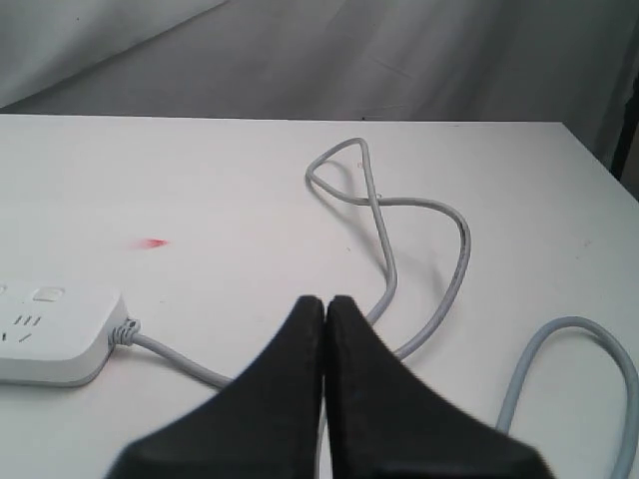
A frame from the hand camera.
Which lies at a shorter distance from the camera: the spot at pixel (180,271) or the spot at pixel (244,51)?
spot at pixel (180,271)
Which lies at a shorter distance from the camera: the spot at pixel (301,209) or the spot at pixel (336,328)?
spot at pixel (336,328)
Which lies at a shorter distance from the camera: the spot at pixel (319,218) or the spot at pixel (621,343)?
spot at pixel (621,343)
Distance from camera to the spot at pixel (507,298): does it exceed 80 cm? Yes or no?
No.
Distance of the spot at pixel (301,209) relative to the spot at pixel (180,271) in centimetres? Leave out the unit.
13.6
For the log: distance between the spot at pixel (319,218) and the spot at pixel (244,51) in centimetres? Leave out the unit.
53.2
